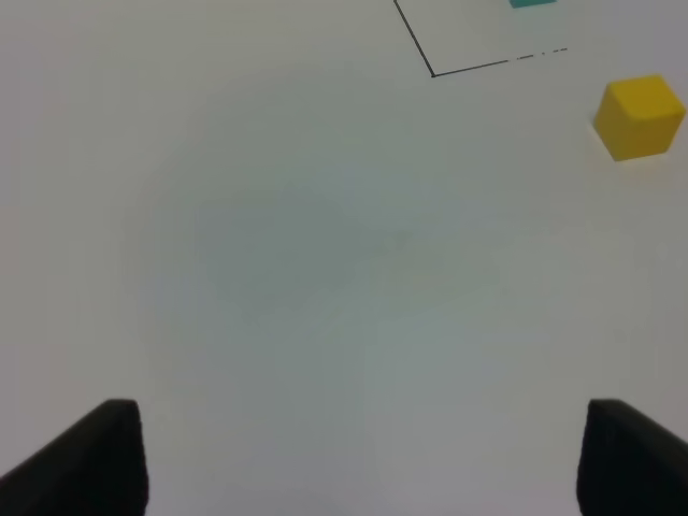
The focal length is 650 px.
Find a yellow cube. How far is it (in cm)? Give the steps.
Position in the image: (640, 117)
Opposite edges: (632, 79), (646, 156)
Apparent size = √((646 − 632)² + (156 − 79)²) = 78 px
Actual size ≈ 5.5 cm
Depth = focal length × actual size ÷ apparent size = 650 × 5.5 ÷ 78 = 45.8 cm
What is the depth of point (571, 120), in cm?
49.3
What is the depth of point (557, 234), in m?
0.42
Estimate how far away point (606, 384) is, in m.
0.35
